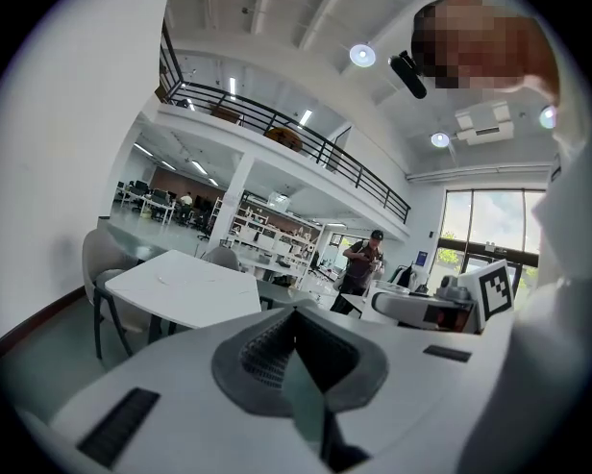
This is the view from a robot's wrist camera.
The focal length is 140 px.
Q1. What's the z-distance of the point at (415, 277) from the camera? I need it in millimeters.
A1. 3470 millimeters

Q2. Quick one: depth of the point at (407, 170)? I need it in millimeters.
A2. 4365 millimeters

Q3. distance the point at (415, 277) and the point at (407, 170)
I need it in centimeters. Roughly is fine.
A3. 380 centimeters

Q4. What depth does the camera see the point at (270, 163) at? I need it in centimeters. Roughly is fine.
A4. 269 centimeters

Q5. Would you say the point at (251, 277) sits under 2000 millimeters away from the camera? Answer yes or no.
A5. Yes

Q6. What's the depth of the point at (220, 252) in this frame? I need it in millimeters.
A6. 1404 millimeters

